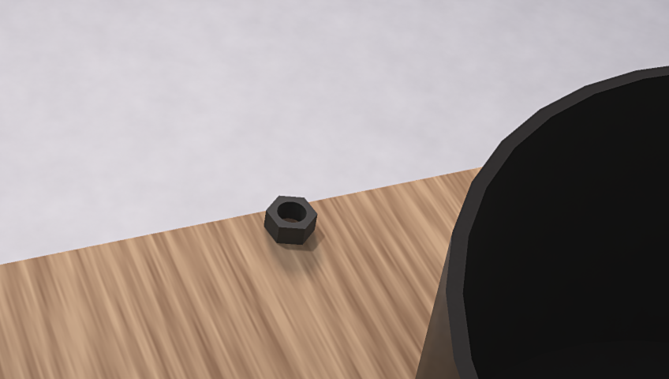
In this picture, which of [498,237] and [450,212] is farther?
[450,212]

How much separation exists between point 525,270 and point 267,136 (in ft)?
3.457

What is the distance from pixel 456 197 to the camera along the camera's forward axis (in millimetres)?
367

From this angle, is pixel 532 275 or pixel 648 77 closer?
pixel 648 77

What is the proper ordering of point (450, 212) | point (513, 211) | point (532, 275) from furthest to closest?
point (450, 212), point (532, 275), point (513, 211)

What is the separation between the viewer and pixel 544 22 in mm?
1573

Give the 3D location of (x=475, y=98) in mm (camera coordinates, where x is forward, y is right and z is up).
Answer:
(1433, 168, 109)

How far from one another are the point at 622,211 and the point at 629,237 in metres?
0.012

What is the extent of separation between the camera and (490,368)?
12.07 inches

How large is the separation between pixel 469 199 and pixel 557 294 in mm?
88

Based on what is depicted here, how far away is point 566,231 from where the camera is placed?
28.5cm

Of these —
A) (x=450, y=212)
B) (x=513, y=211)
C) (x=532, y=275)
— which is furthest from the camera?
(x=450, y=212)

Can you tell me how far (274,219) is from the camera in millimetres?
339

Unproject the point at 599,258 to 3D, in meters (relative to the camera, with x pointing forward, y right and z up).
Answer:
(0.300, 0.066, -0.017)

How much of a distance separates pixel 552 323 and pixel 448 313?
0.117 metres

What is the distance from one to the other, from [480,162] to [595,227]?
1.063 metres

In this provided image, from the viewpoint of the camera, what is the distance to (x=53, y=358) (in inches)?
11.87

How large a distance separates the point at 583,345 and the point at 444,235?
54 mm

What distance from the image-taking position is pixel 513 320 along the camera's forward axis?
0.299 m

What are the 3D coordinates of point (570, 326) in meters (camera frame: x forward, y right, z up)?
(0.316, 0.062, -0.036)

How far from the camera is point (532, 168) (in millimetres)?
254

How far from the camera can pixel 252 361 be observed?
12.20 inches

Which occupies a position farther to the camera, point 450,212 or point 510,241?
point 450,212
